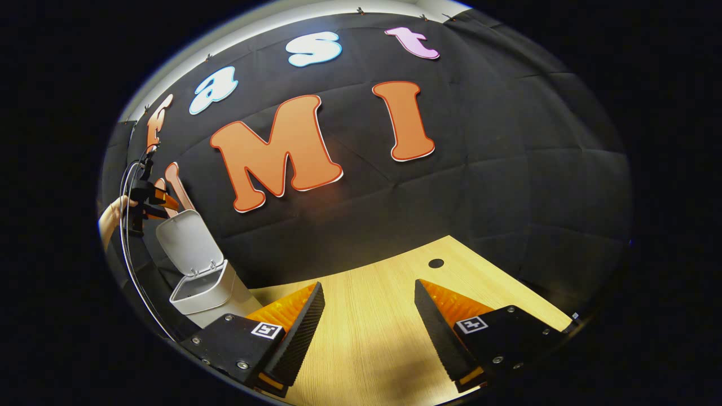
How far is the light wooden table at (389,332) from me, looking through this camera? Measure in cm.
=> 30
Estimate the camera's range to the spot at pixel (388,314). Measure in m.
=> 0.36
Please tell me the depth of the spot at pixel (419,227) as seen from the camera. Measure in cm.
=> 58
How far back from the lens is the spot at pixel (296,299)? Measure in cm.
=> 11
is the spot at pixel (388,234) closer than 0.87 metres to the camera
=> yes
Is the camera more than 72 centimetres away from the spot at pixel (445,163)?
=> no
